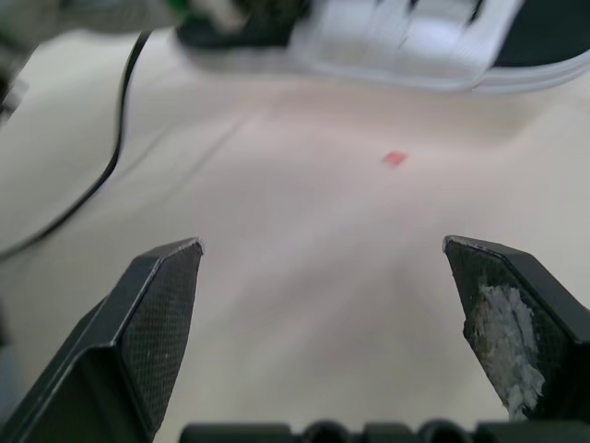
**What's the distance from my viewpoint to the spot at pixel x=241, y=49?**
20.7 cm

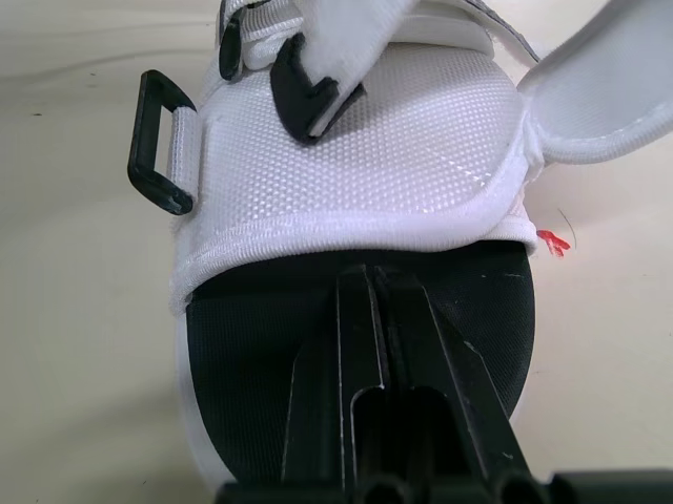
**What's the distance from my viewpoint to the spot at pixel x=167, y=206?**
8.9 cm

